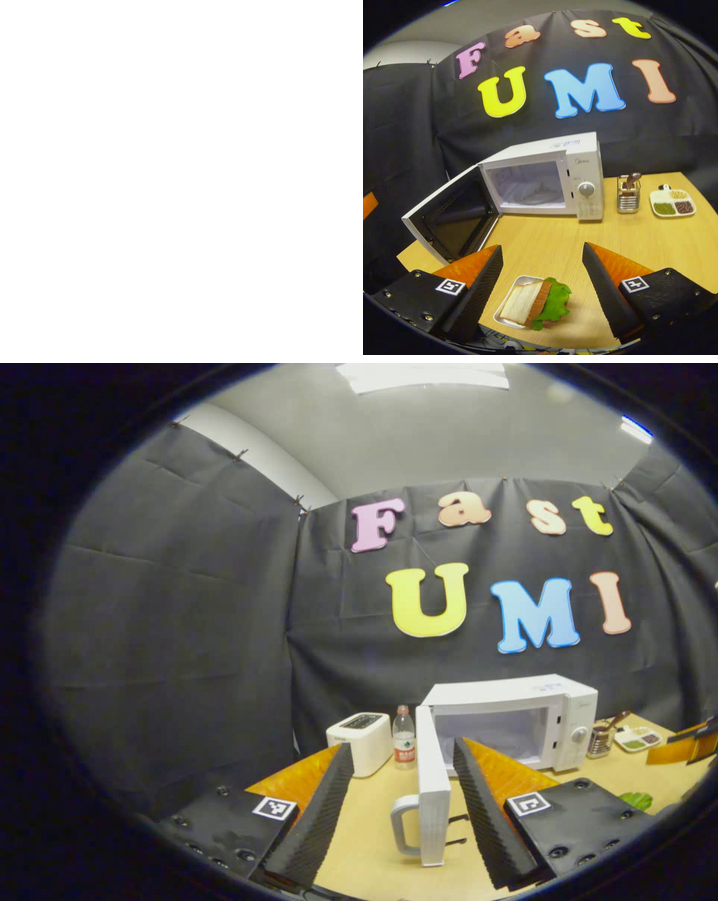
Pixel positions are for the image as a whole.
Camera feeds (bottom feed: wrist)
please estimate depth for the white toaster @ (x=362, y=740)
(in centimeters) The depth is 58.4 cm.
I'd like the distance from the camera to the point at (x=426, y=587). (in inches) Approximately 37.2 in.
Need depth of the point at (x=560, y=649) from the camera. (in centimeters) Roughly 68.0 cm.
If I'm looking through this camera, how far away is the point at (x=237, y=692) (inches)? Maybe 31.8 in.
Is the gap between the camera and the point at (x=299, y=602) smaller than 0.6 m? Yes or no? no
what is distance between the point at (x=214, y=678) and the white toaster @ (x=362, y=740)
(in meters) ~0.570 m
